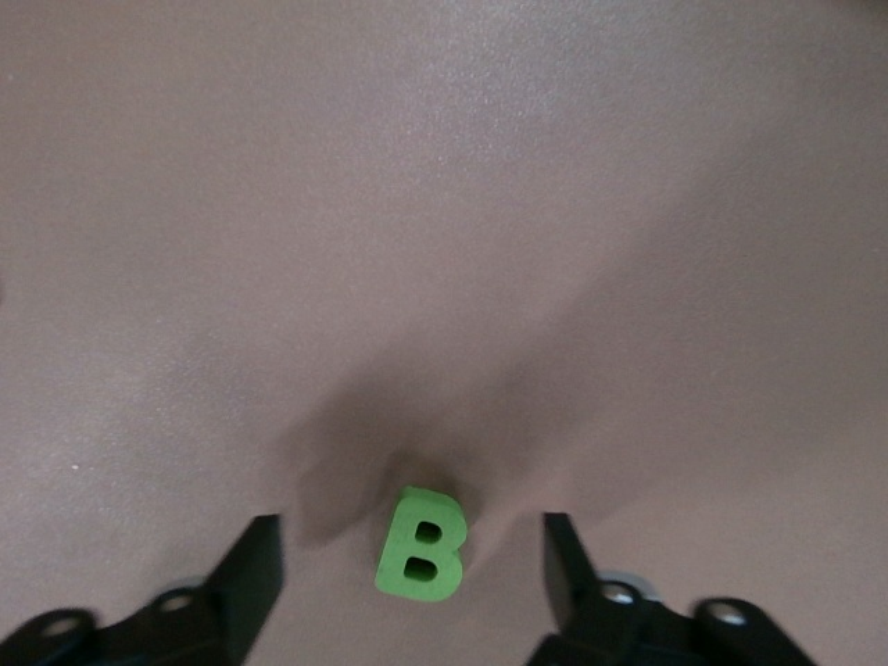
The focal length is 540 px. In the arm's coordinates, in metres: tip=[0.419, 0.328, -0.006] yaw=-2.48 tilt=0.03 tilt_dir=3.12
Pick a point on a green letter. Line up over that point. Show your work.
Green letter: pixel (421, 568)
Going straight down, the gripper lands at: (411, 530)
Offset right in the picture ≈ 0.002 m
Offset up in the picture ≈ -0.012 m
Picture right, in the arm's axes = (cos(yaw), sin(yaw)) = (cos(-2.48), sin(-2.48)) = (-0.789, -0.614)
Picture up, in the arm's axes = (-sin(yaw), cos(yaw)) = (0.614, -0.789)
Move = offset right * picture right + offset up * picture up = 0.002 * (-0.789, -0.614) + (-0.012) * (0.614, -0.789) = (-0.009, 0.008) m
New position = tip + move = (0.419, 0.328) + (-0.009, 0.008) = (0.410, 0.336) m
Distance to move = sqrt((-0.009)^2 + 0.008^2) = 0.012 m
Lined up to begin with (within 0.02 m)? 0.012 < 0.02, so yes
